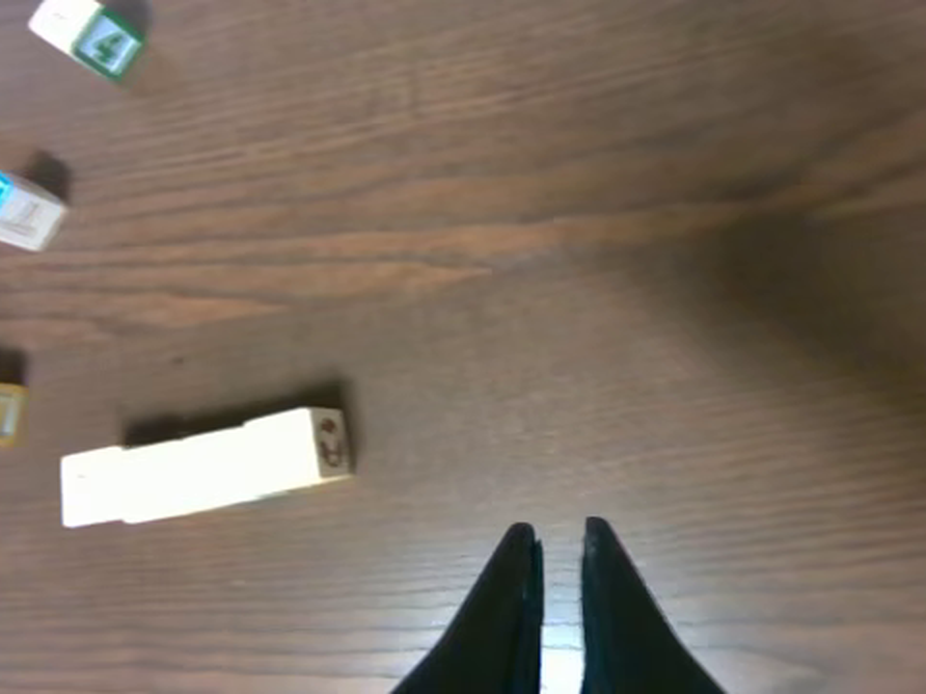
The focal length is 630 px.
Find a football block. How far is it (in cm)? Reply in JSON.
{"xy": [199, 473], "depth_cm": 26.1}
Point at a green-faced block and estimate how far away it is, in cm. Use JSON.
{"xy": [110, 41], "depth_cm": 32.5}
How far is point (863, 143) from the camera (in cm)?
26.6
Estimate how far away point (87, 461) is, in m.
0.273
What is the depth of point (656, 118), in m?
0.283
